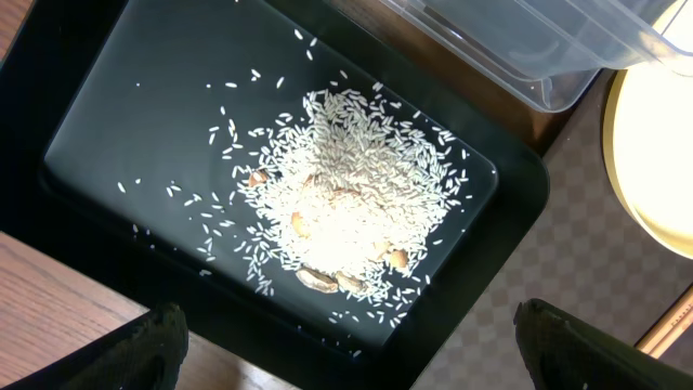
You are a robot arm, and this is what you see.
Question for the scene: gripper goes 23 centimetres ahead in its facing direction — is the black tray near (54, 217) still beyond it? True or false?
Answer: False.
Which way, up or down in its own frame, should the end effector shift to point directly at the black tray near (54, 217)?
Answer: Down.
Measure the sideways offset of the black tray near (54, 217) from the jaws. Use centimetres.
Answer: 17.2 centimetres left.
